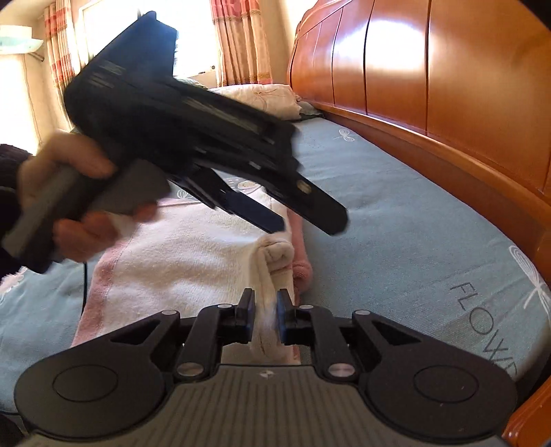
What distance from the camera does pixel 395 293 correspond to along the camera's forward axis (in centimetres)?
19.8

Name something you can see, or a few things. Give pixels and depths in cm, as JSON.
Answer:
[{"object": "wooden headboard", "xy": [430, 68], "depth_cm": 29.5}, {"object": "cream-and-pink garment", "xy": [193, 261], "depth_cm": 21.9}, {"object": "blue bedsheet", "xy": [396, 220], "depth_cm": 28.4}]

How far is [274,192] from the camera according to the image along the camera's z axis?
0.428 feet

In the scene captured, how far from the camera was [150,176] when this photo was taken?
131 mm

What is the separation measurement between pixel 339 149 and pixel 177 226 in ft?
1.385

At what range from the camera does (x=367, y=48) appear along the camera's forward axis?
476mm

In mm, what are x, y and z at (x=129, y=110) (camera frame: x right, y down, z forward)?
(-64, -59, 96)

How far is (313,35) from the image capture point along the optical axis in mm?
921

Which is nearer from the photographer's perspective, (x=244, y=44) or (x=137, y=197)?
(x=137, y=197)

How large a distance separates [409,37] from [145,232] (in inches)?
21.63

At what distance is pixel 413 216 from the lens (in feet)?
0.928

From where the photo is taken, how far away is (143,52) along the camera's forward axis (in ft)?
0.349

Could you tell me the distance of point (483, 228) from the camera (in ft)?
0.772

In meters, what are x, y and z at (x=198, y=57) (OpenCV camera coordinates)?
(-0.691, -1.795, 2.050)

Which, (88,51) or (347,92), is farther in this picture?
(88,51)

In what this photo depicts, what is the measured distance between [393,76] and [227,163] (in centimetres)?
50.3

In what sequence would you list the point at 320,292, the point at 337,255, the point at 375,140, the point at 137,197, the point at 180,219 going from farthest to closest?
1. the point at 375,140
2. the point at 180,219
3. the point at 337,255
4. the point at 320,292
5. the point at 137,197

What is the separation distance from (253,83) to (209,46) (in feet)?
2.110
